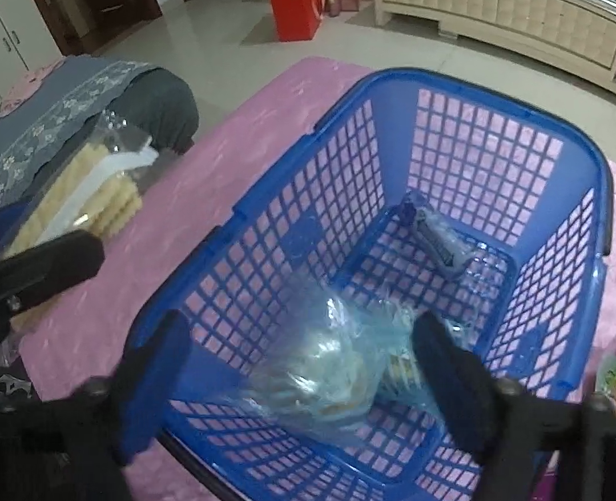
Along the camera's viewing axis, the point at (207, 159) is thirty-eight centimetres out.
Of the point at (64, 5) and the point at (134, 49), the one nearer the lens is the point at (134, 49).
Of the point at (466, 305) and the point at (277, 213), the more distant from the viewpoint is the point at (466, 305).
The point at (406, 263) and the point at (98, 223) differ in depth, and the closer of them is the point at (98, 223).
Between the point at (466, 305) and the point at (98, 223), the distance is twenty-five centimetres.
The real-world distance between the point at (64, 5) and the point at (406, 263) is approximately three hundred seventy-nine centimetres.
